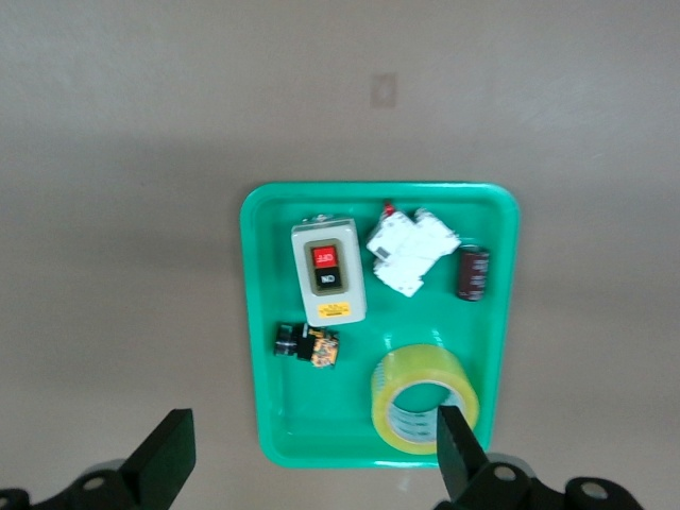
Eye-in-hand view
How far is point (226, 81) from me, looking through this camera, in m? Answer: 0.38 meters.
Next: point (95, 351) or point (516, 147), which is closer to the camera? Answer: Point (516, 147).
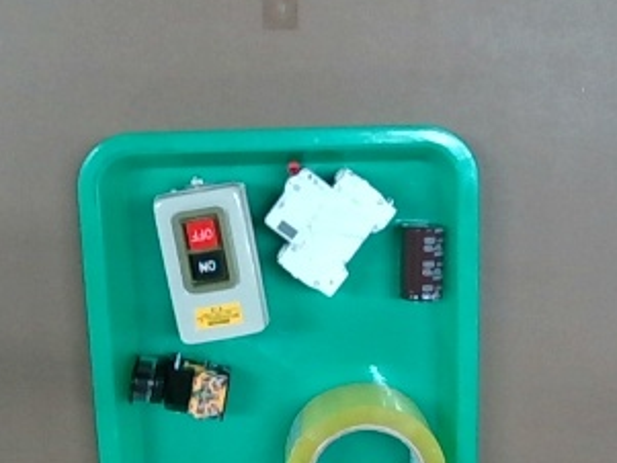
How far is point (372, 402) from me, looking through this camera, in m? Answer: 0.54 meters.
